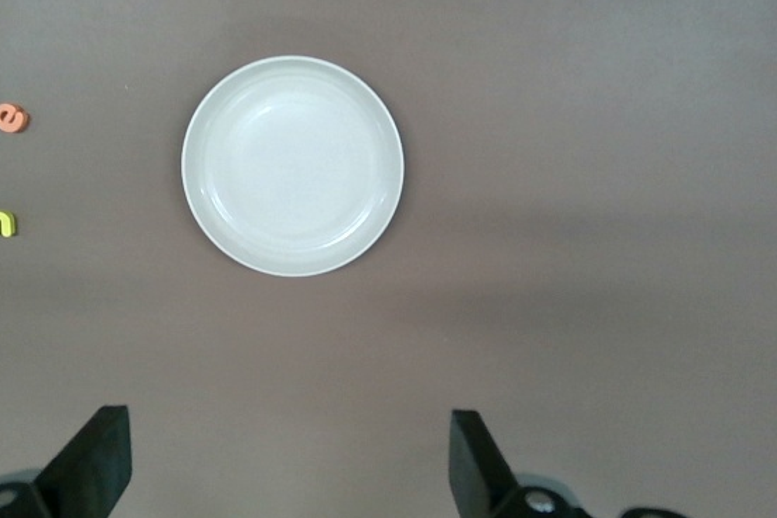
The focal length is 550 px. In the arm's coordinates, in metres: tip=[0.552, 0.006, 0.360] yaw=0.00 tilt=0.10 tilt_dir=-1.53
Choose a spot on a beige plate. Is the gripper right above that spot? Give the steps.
Beige plate: at (294, 166)
Where the gripper would land: (314, 205)
Error right in the picture: about -0.017 m
Error up in the picture: about 0.037 m
Picture right, in the arm's axes = (cos(yaw), sin(yaw)) = (cos(0.00), sin(0.00)) = (1.000, 0.000)
Picture up, in the arm's axes = (-sin(yaw), cos(yaw)) = (0.000, 1.000)
Move = error right * picture right + error up * picture up = -0.017 * (1.000, 0.000) + 0.037 * (0.000, 1.000) = (-0.017, 0.037) m
Target = tip + move = (0.552, 0.006) + (-0.017, 0.037) = (0.535, 0.043) m
Length of the move = sqrt((-0.017)^2 + 0.037^2) = 0.041 m
Lined up (within 0.02 m)? 0.041 >= 0.02, so no
